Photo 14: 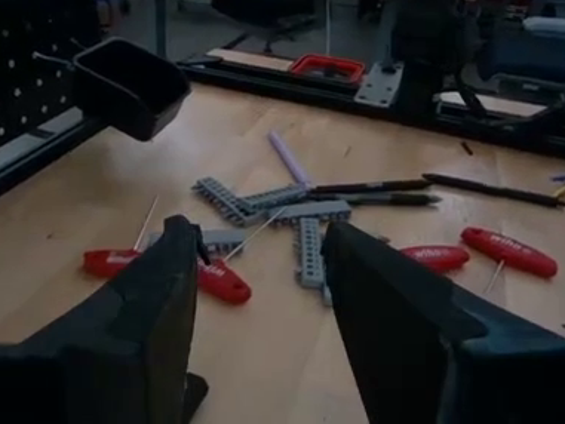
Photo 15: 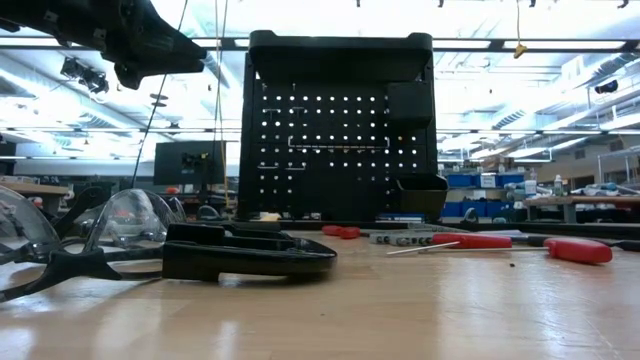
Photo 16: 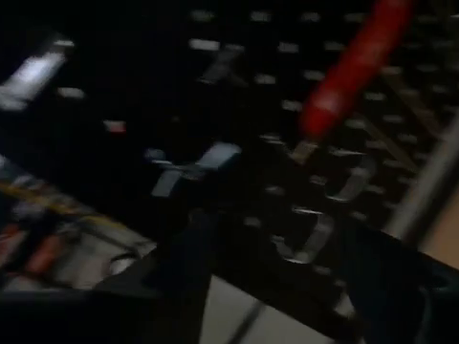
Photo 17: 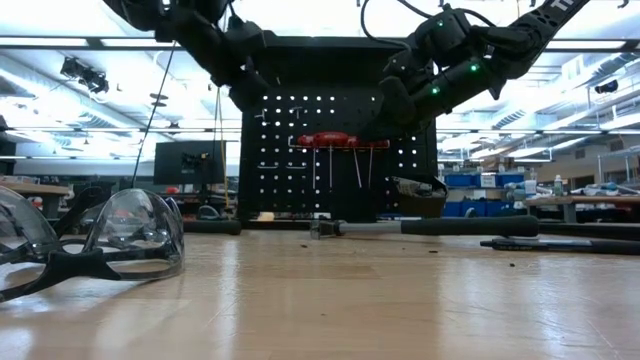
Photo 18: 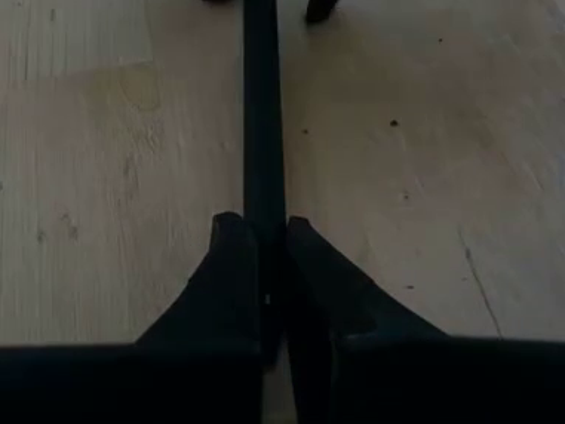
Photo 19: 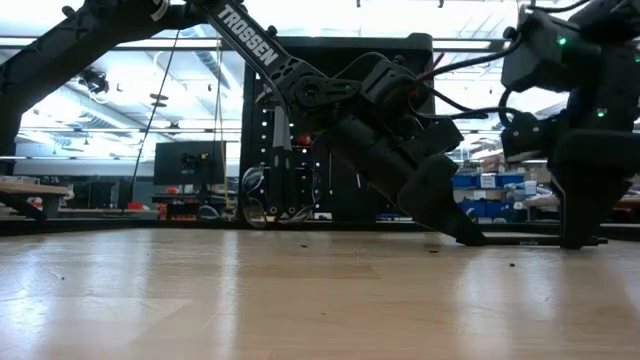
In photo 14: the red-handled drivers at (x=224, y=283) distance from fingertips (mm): 283
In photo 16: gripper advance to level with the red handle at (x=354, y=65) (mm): 152
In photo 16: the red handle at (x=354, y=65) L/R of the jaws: right
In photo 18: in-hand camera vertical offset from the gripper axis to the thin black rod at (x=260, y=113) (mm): 30 up
